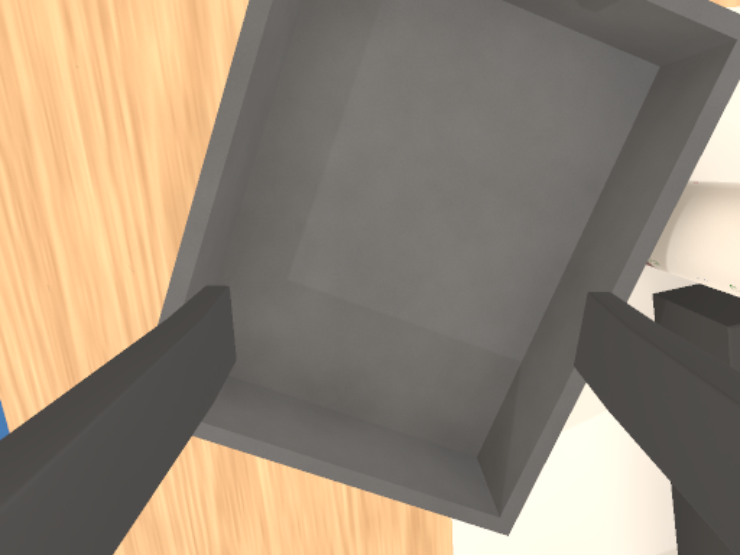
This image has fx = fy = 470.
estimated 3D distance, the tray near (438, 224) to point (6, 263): 215 mm.
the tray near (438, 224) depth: 229 mm.
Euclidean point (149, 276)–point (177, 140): 69 mm.
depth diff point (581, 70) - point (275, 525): -56 mm.
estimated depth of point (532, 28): 210 mm.
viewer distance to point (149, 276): 237 mm.
